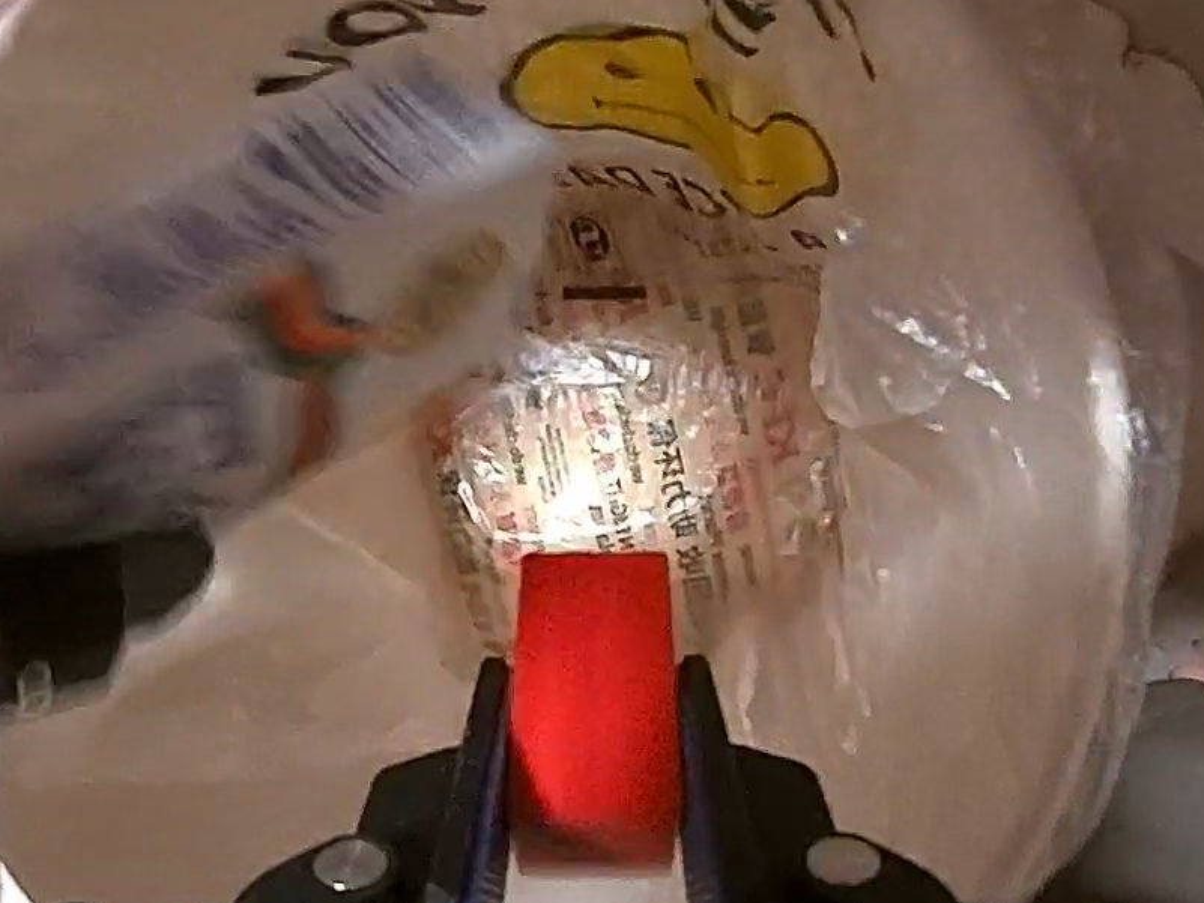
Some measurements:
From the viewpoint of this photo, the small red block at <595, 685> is eleven centimetres away.
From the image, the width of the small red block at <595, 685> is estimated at two centimetres.
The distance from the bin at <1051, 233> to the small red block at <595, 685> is eight centimetres.
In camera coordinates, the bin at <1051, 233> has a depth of eleven centimetres.
